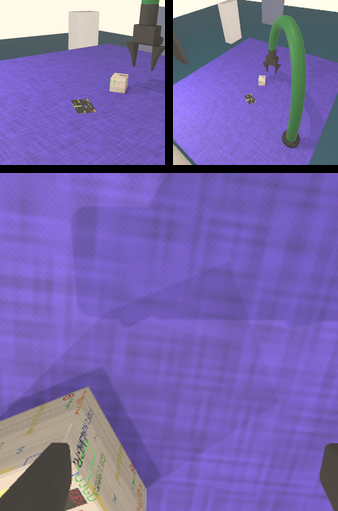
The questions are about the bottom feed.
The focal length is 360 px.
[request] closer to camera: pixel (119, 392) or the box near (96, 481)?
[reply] The box near (96, 481).
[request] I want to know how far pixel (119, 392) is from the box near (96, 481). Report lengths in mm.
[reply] 41 mm.
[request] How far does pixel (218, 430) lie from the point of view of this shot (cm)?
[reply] 17.2 cm.
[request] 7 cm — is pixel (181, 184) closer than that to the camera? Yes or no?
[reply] No.
